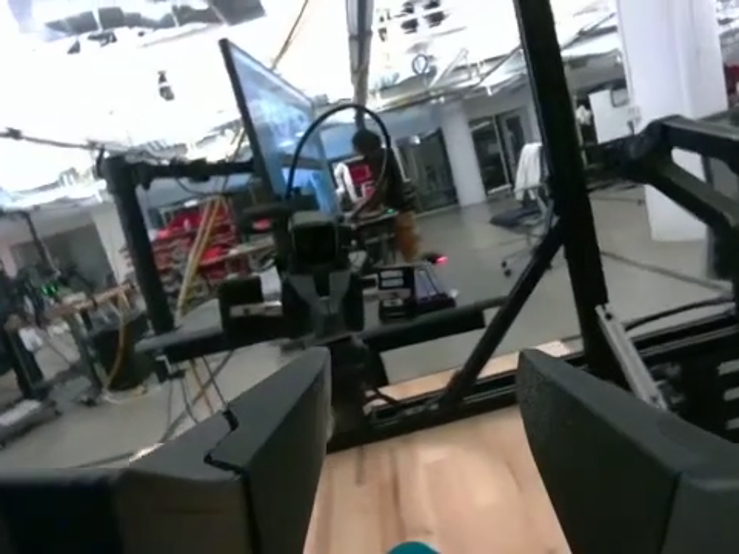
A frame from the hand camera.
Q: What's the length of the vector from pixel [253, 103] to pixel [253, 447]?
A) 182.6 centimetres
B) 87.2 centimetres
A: B
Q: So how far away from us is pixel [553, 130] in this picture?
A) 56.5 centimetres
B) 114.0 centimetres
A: A
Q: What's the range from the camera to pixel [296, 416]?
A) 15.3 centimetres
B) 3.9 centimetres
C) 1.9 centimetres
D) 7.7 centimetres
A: D
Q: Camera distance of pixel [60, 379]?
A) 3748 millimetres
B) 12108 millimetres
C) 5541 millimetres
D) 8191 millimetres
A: A
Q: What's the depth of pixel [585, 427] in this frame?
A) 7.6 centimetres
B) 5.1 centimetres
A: A
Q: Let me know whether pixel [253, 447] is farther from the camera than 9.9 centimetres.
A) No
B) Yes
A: A
